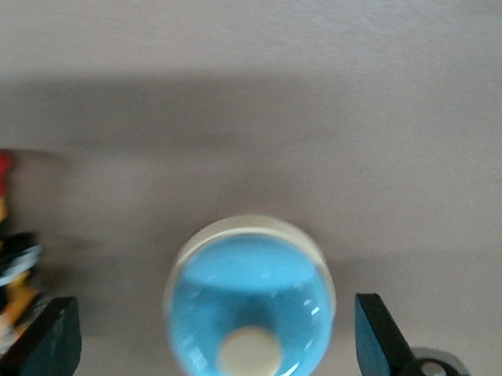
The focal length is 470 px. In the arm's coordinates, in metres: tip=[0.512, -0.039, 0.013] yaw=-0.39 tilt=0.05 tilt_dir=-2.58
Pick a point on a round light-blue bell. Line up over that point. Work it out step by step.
Round light-blue bell: at (247, 322)
Where the gripper would land: (216, 303)
Gap right in the picture ≈ 0.012 m
Gap up in the picture ≈ 0.000 m
Picture right, in the arm's axes = (cos(yaw), sin(yaw)) = (cos(-0.39), sin(-0.39)) = (0.925, -0.380)
Picture up, in the arm's axes = (-sin(yaw), cos(yaw)) = (0.380, 0.925)
Move = gap right × picture right + gap up × picture up = 0.012 × (0.925, -0.380) + 0.000 × (0.380, 0.925) = (0.011, -0.005) m
Target = tip + move = (0.512, -0.039) + (0.011, -0.005) = (0.523, -0.044) m
Distance to move = √(0.011² + (-0.005)²) = 0.012 m
Already lined up (within 0.02 m)? 0.012 < 0.02, so yes
